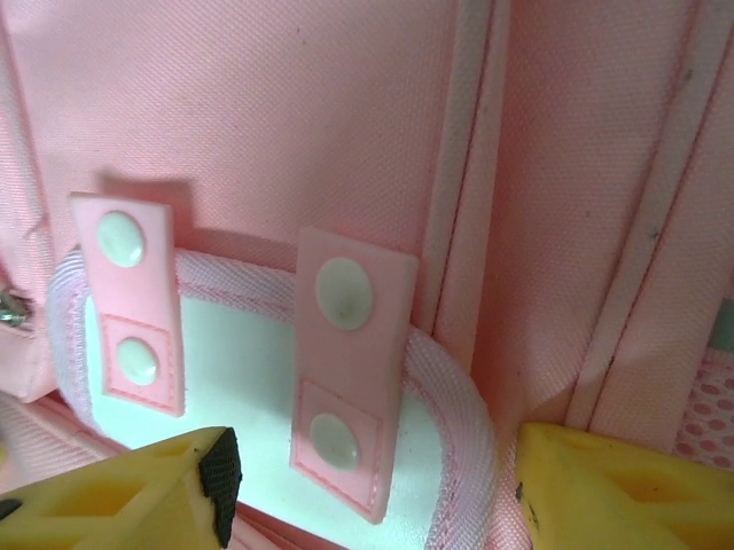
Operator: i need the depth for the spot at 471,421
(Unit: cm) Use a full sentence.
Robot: The spot at 471,421 lies at roughly 8.3 cm from the camera.
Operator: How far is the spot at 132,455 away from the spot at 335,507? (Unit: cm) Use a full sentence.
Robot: A string stretched from the spot at 132,455 to the spot at 335,507 would measure 4.7 cm.
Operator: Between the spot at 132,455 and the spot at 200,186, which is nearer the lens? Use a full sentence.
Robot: Between the spot at 132,455 and the spot at 200,186, the nearer to the camera turns out to be the spot at 132,455.
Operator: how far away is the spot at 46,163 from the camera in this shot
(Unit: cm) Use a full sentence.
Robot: The distance between the lens and the spot at 46,163 is 12.5 cm.
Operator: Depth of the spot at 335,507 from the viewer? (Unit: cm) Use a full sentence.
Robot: From the look of it, the spot at 335,507 is 10.2 cm from the camera.
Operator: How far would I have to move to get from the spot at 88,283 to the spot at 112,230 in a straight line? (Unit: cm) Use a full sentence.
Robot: The 3D distance between the spot at 88,283 and the spot at 112,230 comes to 2.0 cm.
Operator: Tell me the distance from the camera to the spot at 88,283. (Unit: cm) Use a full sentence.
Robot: The distance between the camera and the spot at 88,283 comes out to 11.2 cm.
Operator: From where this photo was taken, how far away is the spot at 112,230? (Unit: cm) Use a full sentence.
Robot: The depth of the spot at 112,230 is 10.2 cm.
